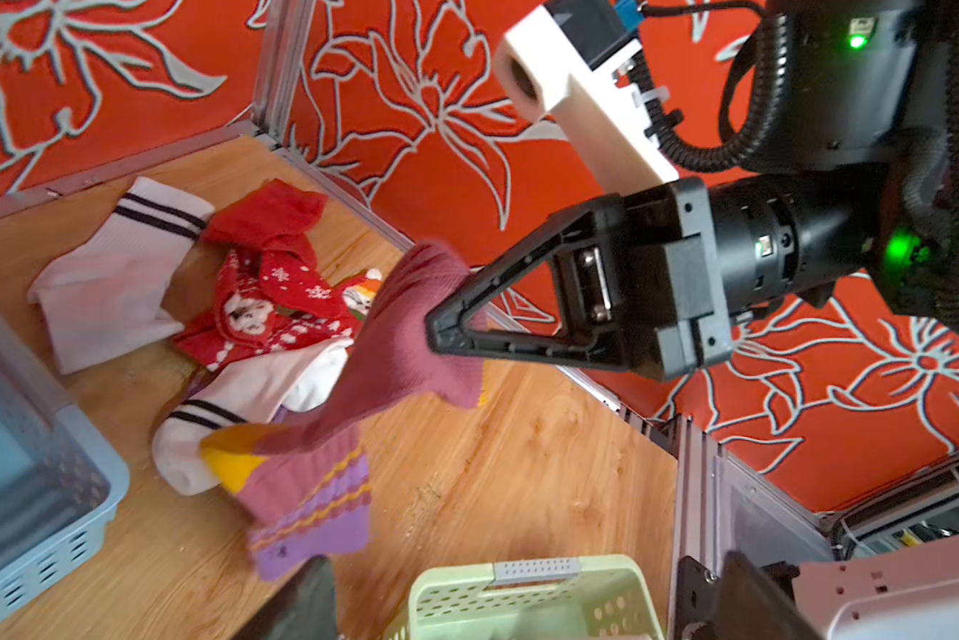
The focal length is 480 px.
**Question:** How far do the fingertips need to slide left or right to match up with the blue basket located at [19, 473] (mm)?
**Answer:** left: 329 mm

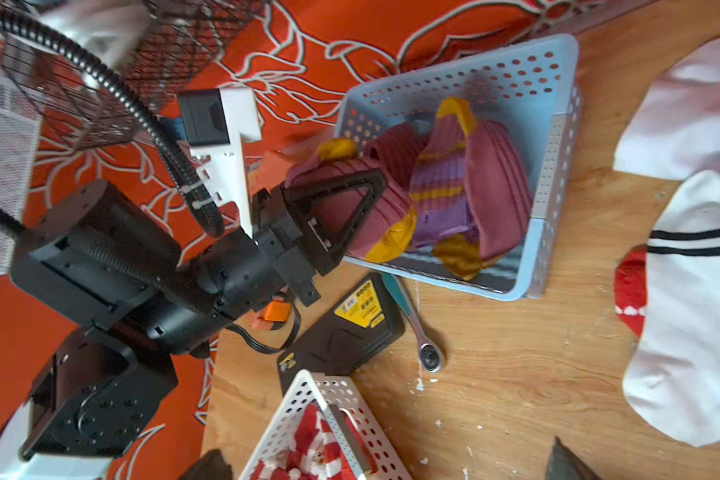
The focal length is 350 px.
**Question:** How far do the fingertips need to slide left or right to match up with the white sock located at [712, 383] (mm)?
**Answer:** right: 224 mm

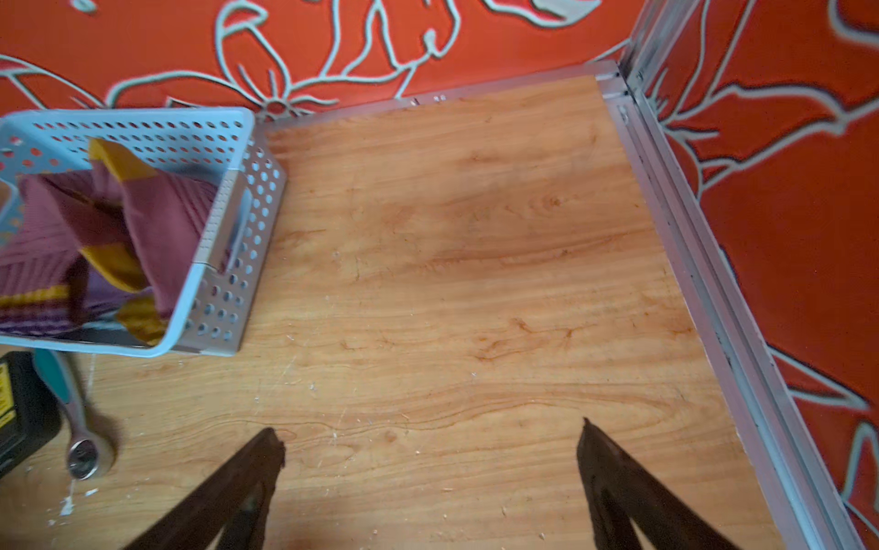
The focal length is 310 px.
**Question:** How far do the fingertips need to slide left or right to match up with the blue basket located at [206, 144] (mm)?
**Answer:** left: 239 mm

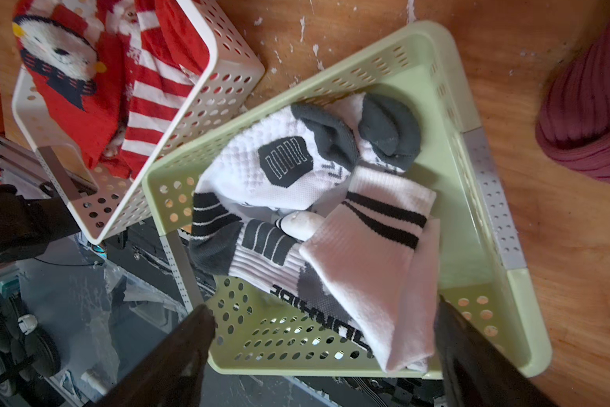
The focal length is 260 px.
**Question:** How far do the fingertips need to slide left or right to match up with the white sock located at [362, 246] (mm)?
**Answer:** right: 27 mm

